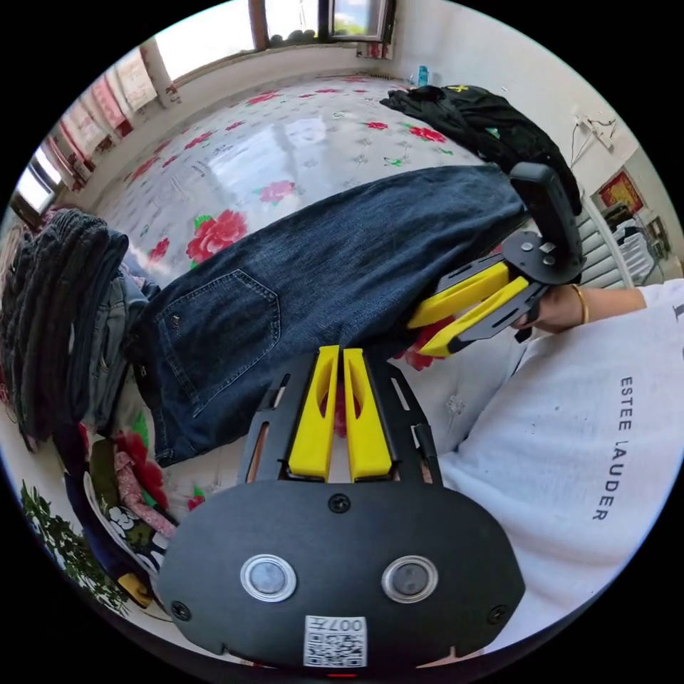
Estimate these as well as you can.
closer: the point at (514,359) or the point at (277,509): The point at (277,509)
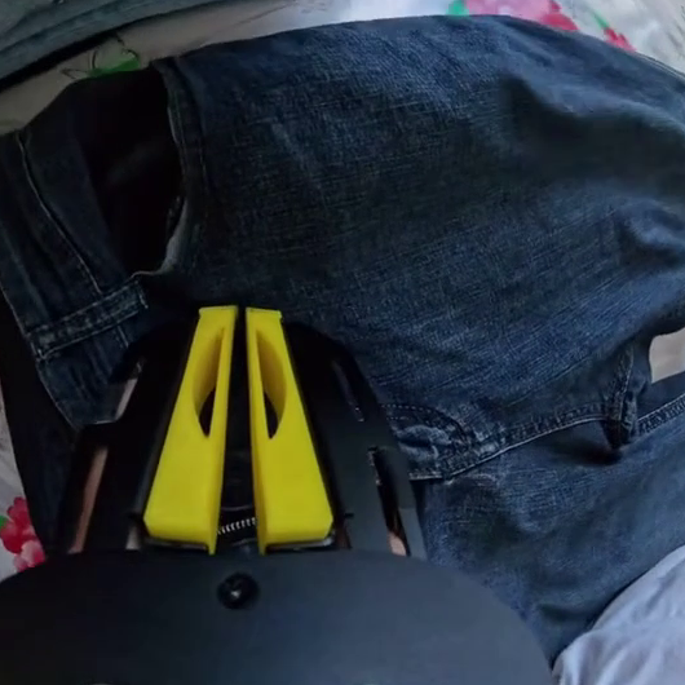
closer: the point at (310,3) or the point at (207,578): The point at (207,578)
